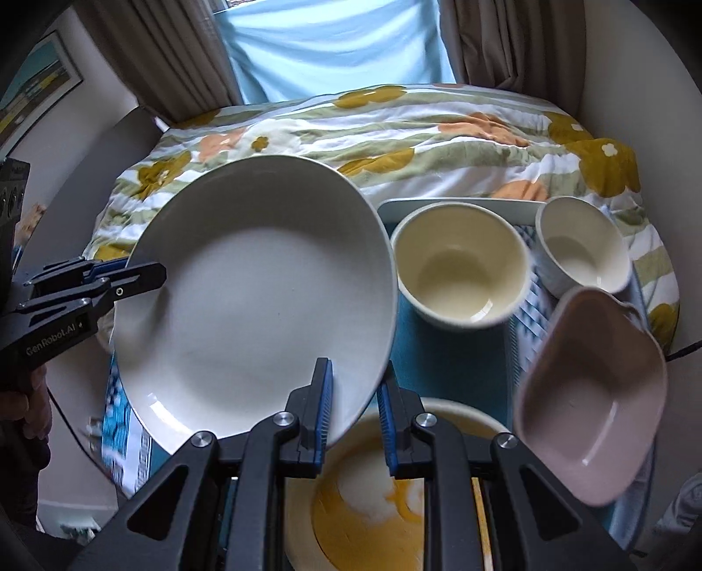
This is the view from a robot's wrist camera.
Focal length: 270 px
From the lens, the spot at (325, 487) is about eighteen centimetres away.
From the lens, the spot at (504, 373) is about twenty centimetres away.
From the lens, the spot at (572, 363) is about eighteen centimetres away.
